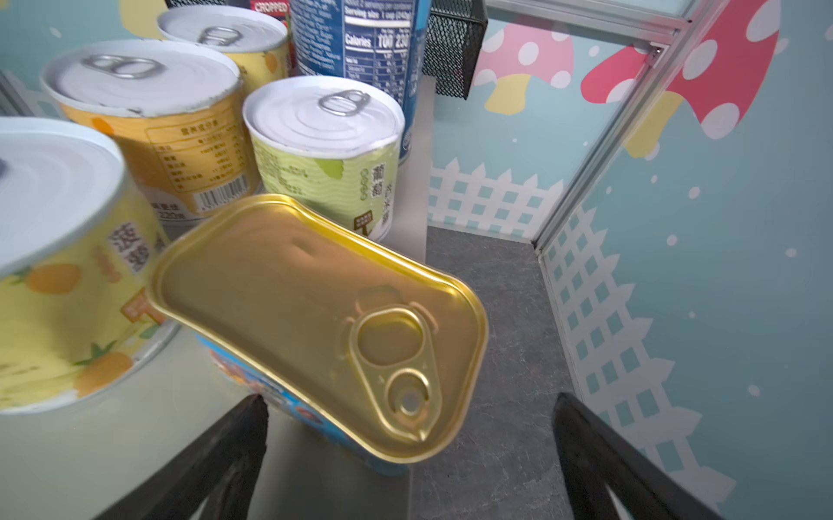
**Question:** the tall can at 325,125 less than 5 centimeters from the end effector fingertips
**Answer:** nope

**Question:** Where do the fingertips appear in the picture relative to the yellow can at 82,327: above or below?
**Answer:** below

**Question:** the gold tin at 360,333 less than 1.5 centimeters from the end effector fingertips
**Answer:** nope

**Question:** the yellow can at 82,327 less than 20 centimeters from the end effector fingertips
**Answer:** yep

